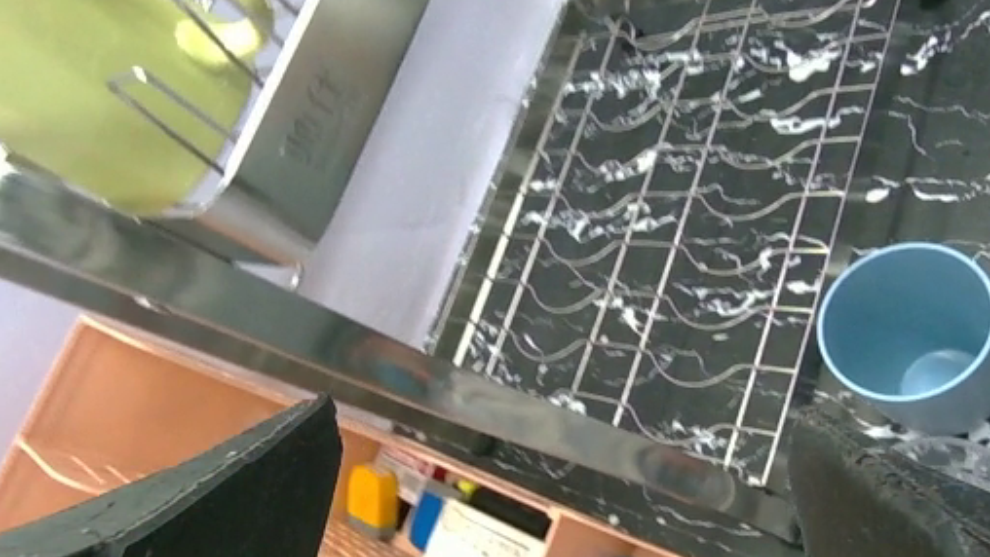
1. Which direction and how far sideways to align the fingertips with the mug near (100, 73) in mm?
left by 148 mm
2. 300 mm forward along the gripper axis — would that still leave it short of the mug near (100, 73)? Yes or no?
no
